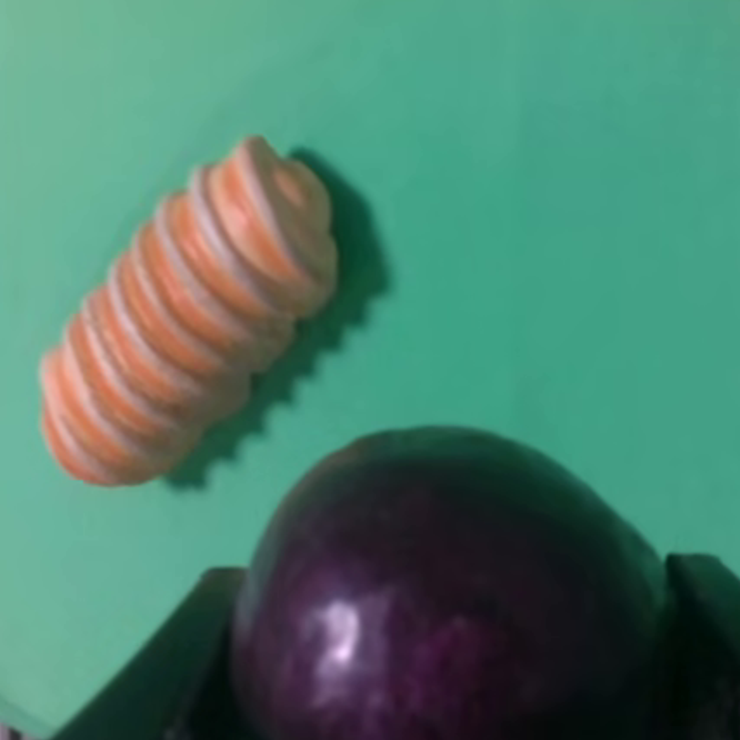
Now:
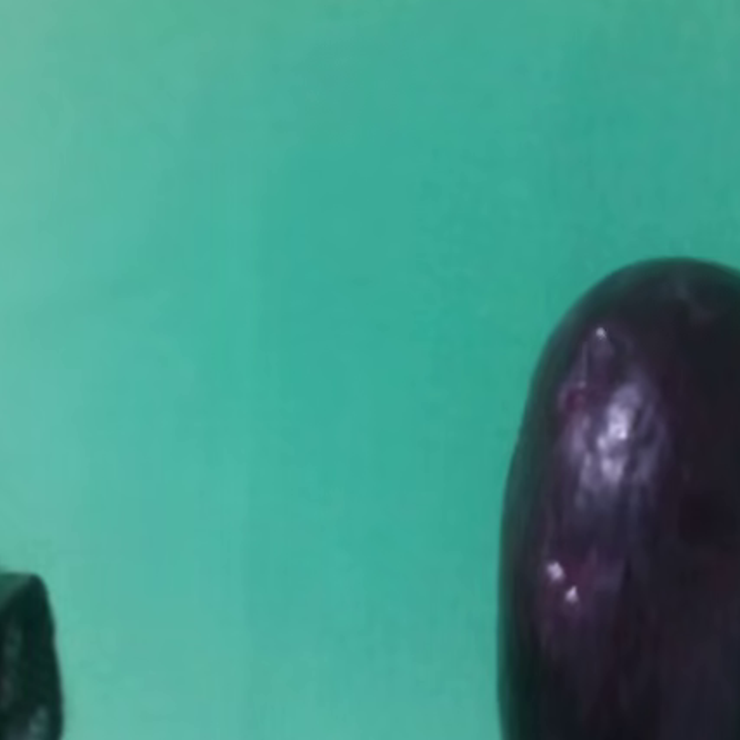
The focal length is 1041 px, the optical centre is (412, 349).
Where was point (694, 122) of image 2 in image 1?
out of view
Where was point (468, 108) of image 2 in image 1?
out of view
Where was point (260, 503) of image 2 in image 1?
[526, 113]
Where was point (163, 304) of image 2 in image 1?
out of view
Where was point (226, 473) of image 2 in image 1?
[501, 97]
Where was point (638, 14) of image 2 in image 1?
out of view
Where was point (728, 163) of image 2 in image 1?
out of view
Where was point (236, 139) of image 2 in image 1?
out of view
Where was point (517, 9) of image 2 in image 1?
out of view
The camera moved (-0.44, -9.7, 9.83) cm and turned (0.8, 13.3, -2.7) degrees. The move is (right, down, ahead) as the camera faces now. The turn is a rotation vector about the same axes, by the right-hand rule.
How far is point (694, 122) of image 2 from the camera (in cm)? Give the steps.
Same point in image 1: out of view, so can't triangulate
Depth by eye: about 18.3 cm
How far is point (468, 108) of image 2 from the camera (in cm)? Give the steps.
Same point in image 1: out of view, so can't triangulate
Depth by eye: about 19.4 cm
